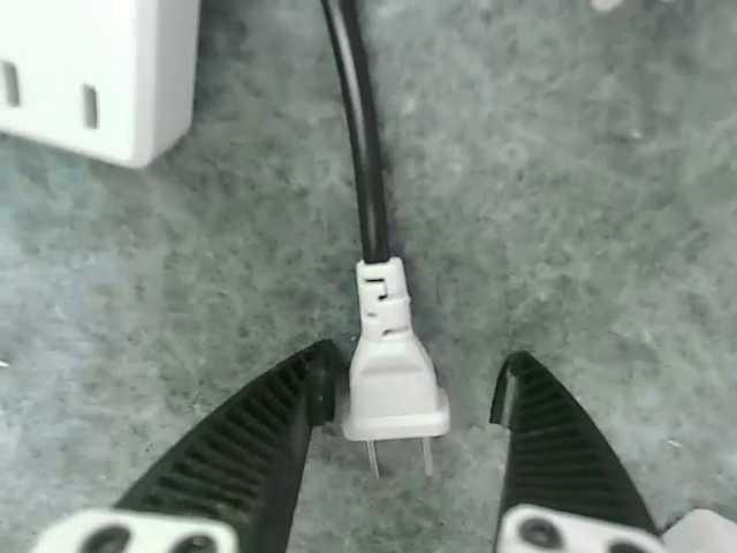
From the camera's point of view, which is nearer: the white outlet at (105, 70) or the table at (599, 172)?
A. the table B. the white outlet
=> B. the white outlet
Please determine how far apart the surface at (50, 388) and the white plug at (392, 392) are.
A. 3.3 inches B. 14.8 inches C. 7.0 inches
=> A. 3.3 inches
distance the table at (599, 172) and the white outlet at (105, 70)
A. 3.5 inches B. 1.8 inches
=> A. 3.5 inches
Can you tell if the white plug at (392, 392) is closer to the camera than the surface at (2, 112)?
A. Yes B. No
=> B. No
